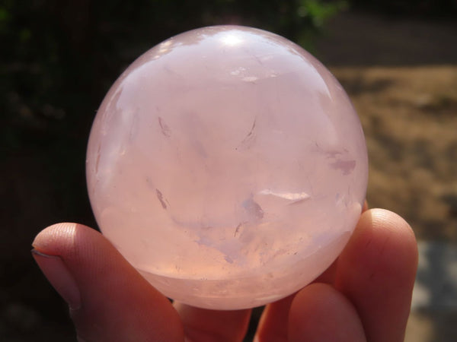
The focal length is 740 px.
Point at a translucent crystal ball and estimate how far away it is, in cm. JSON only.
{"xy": [226, 167], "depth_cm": 15.9}
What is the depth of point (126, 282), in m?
0.183
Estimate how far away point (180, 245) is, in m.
0.163
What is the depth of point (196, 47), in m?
0.173
